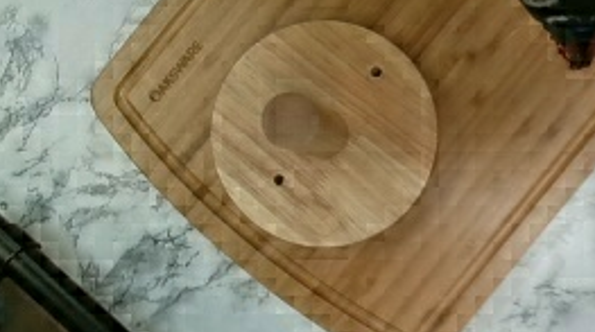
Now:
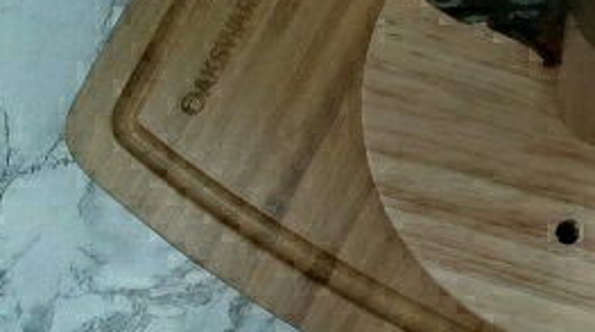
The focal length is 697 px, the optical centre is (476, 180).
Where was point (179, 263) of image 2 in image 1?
[135, 168]
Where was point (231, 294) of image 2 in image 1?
[157, 192]
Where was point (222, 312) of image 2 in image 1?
[153, 197]
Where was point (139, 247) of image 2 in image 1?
[117, 154]
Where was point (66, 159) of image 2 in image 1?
[87, 98]
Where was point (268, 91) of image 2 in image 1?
[193, 99]
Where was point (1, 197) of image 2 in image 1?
[50, 110]
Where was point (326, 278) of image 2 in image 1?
[202, 197]
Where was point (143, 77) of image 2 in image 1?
[135, 74]
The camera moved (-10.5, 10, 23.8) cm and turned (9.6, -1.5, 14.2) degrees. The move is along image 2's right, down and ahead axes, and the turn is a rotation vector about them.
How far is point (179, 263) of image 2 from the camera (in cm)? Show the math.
In image 1: (135, 168)
Lens distortion: small
Corrected for the turn = (135, 168) rotated by (-9.6, 1.5, -14.2) degrees = (172, 367)
Disparity in y = 367 - 263 = 104 px
Pixels from centre = 367 - 180 = 187 px
Depth = (focal length × move down - pixels from centre × move ahead) / disparity = (697 × 10 - 187 × 23.8) / 104 = (6970 - 4450.6) / 104 = 2519.4 / 104 = 24.2 cm
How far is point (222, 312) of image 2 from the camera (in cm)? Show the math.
In image 1: (153, 197)
Lens distortion: small
Corrected for the turn = (153, 197) rotated by (-9.6, 1.5, -14.2) degrees = (195, 392)
Disparity in y = 392 - 312 = 80 px
Pixels from centre = 392 - 180 = 212 px
Depth = (focal length × move down - pixels from centre × move ahead) / disparity = (697 × 10 - 212 × 23.8) / 80 = (6970 - 5045.6) / 80 = 1924.4 / 80 = 24.1 cm
